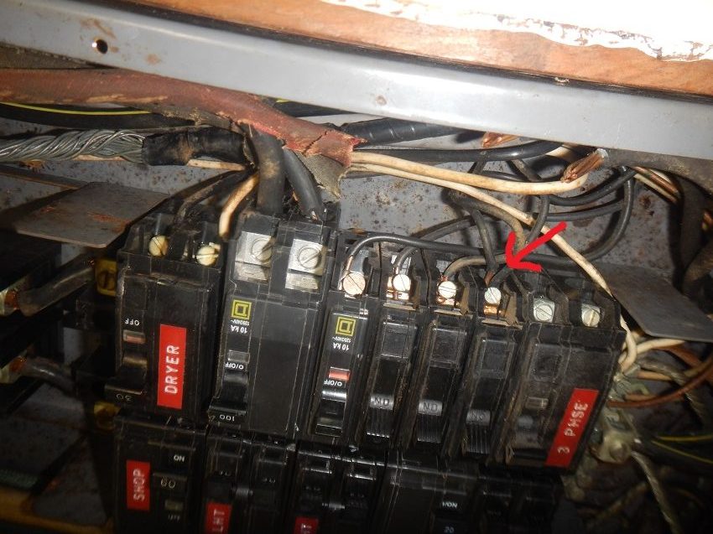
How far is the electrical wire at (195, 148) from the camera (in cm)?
24.4
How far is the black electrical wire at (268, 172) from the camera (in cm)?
23.2
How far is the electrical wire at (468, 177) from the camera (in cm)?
22.7
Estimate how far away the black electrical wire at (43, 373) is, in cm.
29.7
